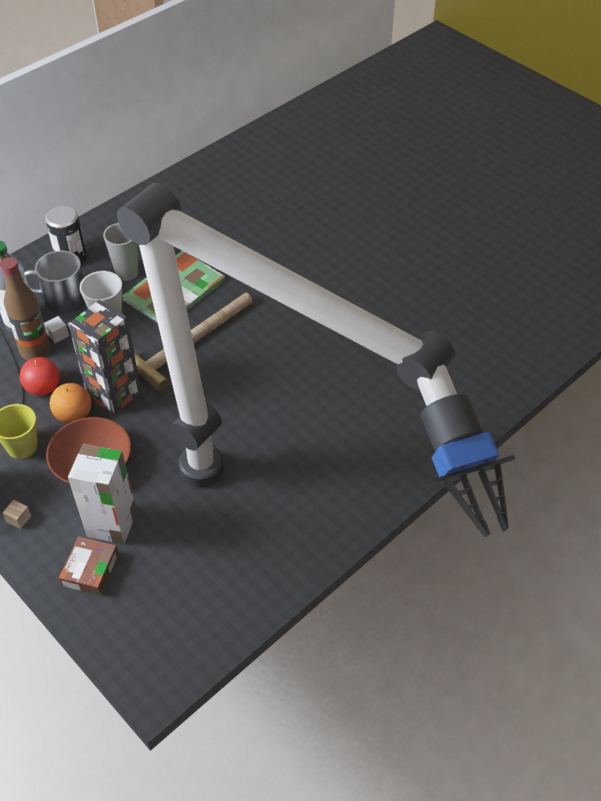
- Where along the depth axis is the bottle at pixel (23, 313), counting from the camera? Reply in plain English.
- It's roughly 1.80 meters from the lens.
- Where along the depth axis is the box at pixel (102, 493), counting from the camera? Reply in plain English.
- It's roughly 1.53 meters from the lens.
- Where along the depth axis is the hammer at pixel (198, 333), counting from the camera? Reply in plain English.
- It's roughly 1.92 meters from the lens.
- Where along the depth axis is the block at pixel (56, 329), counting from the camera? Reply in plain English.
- It's roughly 1.91 meters from the lens.
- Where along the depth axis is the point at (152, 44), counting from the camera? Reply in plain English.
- It's roughly 2.26 meters from the lens.
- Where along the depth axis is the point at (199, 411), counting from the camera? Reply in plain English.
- It's roughly 1.59 meters from the lens.
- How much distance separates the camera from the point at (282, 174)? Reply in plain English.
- Estimated at 2.27 meters.
